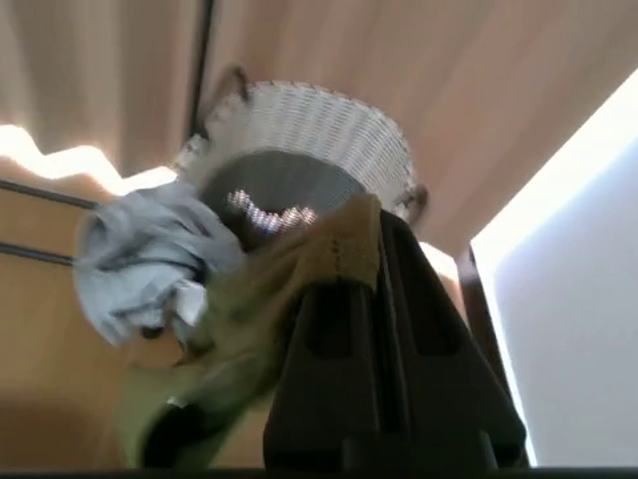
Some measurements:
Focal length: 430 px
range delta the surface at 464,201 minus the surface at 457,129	0.180 m
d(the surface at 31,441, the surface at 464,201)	1.040 m
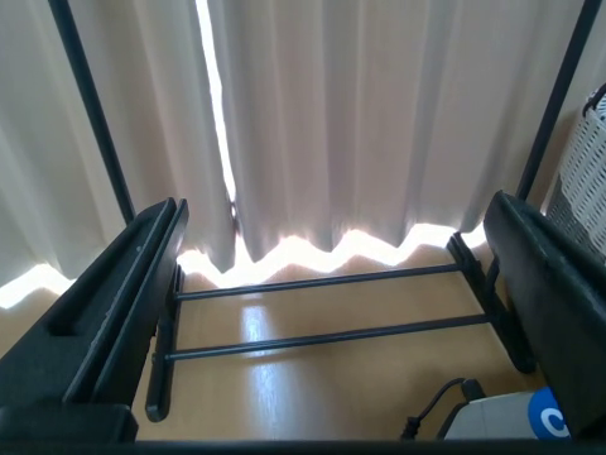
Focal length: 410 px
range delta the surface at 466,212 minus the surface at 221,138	0.237 m
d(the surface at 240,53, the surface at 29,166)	0.485 m
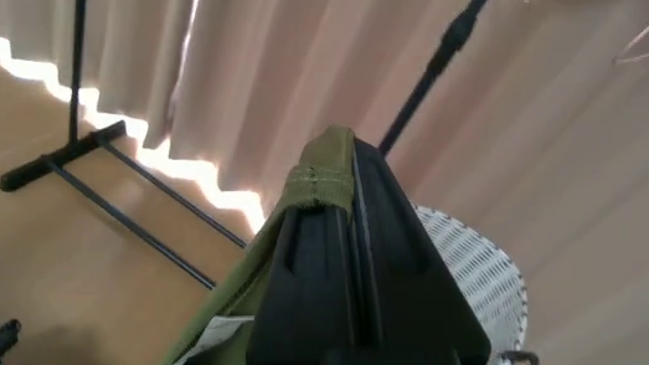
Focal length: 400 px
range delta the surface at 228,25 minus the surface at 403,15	0.176 m
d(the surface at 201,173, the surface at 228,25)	0.484 m
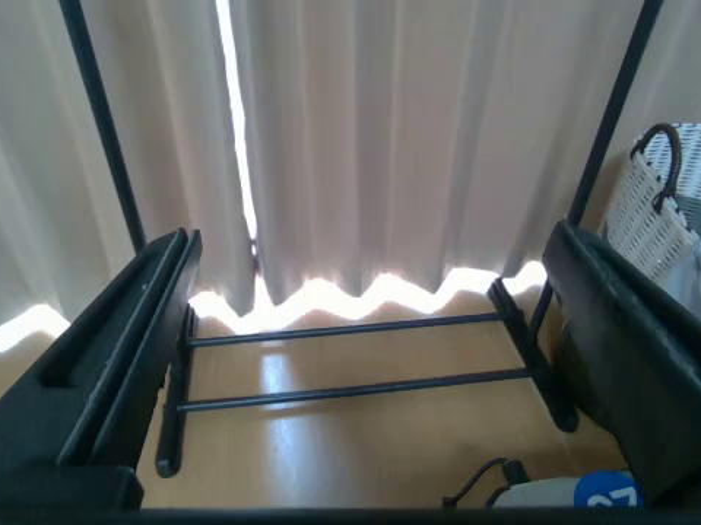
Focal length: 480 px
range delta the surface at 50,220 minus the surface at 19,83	0.160 m
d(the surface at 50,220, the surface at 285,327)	0.525 m
